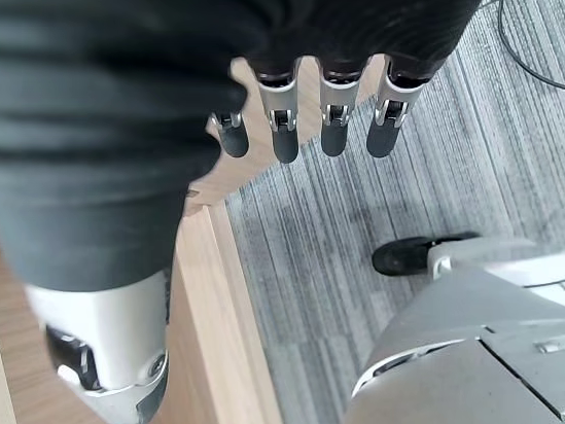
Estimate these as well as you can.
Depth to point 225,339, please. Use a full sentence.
The depth of point 225,339 is 671 millimeters.
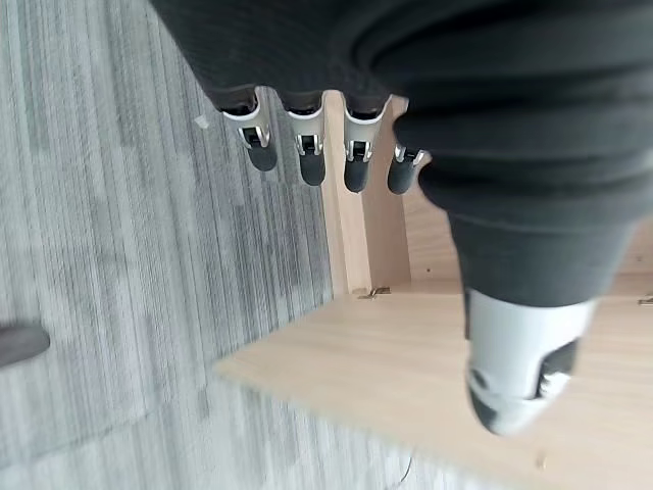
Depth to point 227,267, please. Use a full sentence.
The depth of point 227,267 is 705 millimeters.
